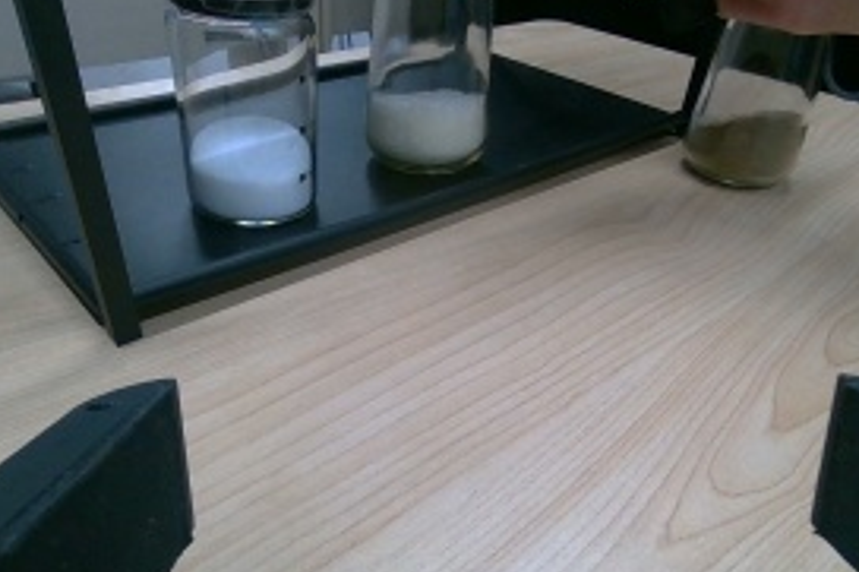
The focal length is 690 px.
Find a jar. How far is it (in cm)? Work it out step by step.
Position in the image: (431, 17)
Edge pixels: (372, 74), (489, 81)
Apparent size = sqrt((489 - 372)^2 + (81 - 74)^2) = 117 px
True size ≈ 6.0 cm
Distance from the camera = focal length * true size / apparent size = 690 * 6.0 / 117 = 35.4 cm
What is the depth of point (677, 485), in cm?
21.5
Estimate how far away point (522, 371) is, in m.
0.256
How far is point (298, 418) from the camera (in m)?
0.224
